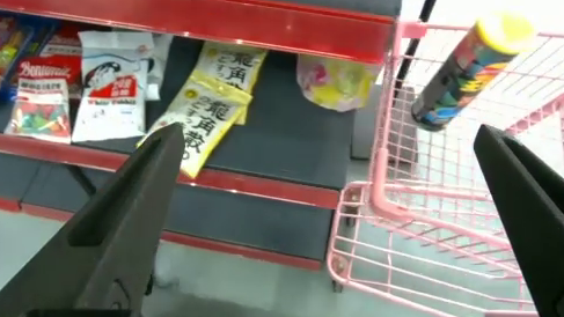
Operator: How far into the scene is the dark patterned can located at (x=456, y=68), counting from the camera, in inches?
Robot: 18.9 inches
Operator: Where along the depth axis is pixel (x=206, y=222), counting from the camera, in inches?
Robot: 40.9 inches
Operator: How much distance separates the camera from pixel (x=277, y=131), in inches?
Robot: 27.9 inches
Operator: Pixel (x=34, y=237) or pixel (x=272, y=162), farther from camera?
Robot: pixel (x=34, y=237)
